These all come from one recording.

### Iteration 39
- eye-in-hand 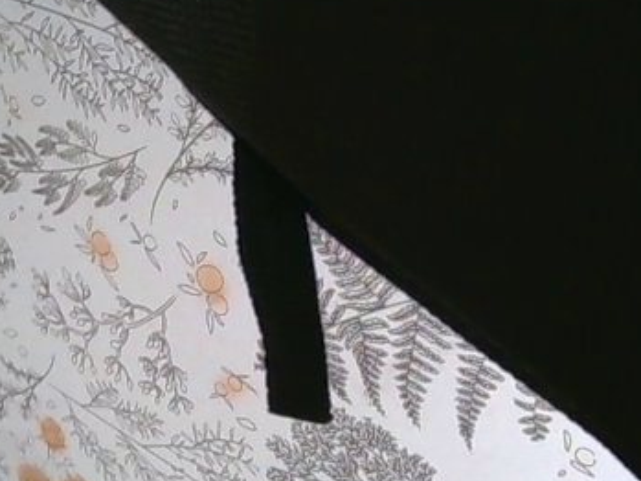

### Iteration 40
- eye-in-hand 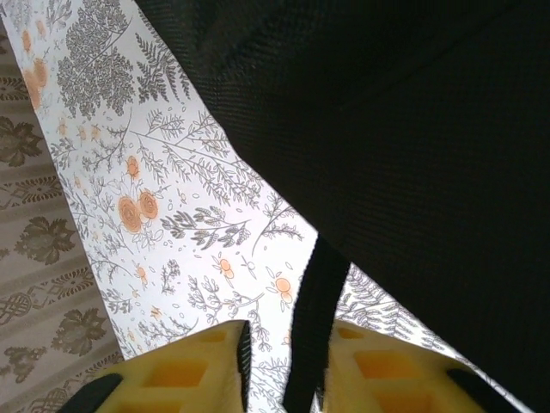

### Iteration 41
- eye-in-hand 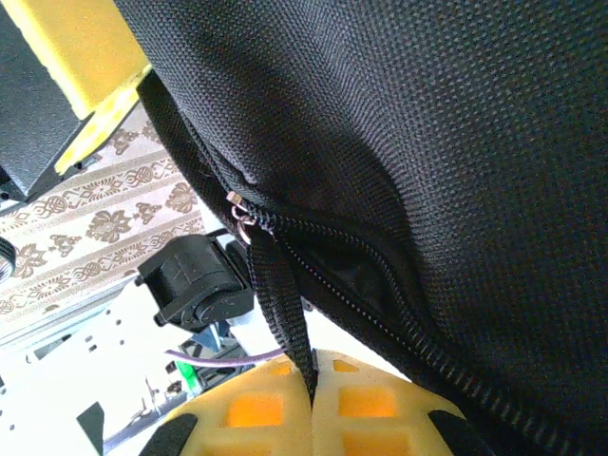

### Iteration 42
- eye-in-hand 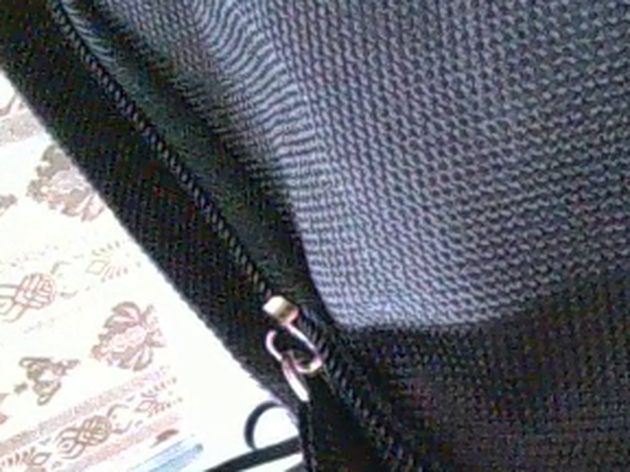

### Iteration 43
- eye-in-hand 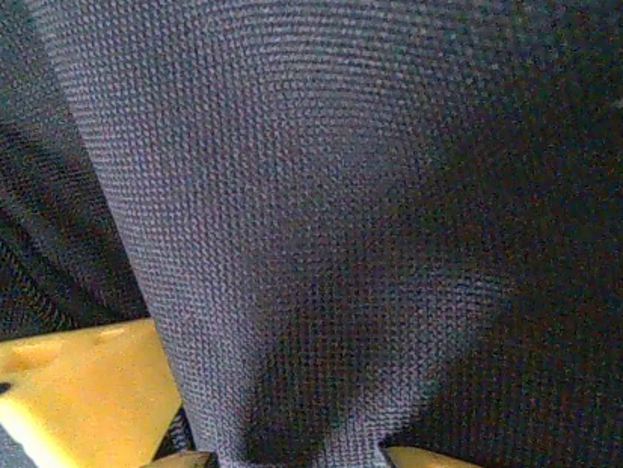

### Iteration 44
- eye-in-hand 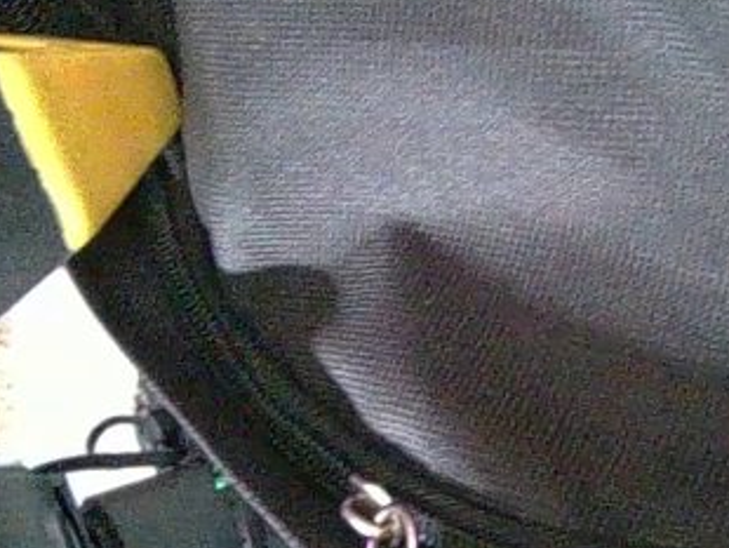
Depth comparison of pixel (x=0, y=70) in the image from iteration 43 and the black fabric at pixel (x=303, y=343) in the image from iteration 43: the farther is pixel (x=0, y=70) in the image from iteration 43.
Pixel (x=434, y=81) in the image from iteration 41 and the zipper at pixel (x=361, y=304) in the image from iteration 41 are 56 millimeters apart.
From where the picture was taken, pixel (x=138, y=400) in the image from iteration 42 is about 709 millimeters away.
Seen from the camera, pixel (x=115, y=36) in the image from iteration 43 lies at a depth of 80 millimeters.
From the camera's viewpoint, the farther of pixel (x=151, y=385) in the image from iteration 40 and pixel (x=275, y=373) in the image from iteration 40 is pixel (x=275, y=373) in the image from iteration 40.
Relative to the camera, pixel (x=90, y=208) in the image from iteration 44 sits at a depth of 162 millimeters.
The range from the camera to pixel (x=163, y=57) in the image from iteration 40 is 254 millimeters.
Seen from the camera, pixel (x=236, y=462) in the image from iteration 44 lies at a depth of 149 millimeters.
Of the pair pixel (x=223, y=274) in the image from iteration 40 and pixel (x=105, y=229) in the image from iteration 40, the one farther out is pixel (x=105, y=229) in the image from iteration 40.
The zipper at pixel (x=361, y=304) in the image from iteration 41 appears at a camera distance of 97 millimeters.
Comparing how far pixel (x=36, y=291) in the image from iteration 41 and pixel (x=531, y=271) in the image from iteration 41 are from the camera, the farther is pixel (x=36, y=291) in the image from iteration 41.
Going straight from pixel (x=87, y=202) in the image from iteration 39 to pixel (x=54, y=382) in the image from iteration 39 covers 112 millimeters.
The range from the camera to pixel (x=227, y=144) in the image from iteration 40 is 240 millimeters.
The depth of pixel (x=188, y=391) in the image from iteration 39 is 292 millimeters.
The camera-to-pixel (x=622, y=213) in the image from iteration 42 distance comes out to 80 millimeters.
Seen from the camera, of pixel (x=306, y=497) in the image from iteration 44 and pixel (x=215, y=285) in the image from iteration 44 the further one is pixel (x=215, y=285) in the image from iteration 44.
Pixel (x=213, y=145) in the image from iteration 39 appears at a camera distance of 240 millimeters.
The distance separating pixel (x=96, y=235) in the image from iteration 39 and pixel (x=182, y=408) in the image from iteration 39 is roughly 81 millimeters.
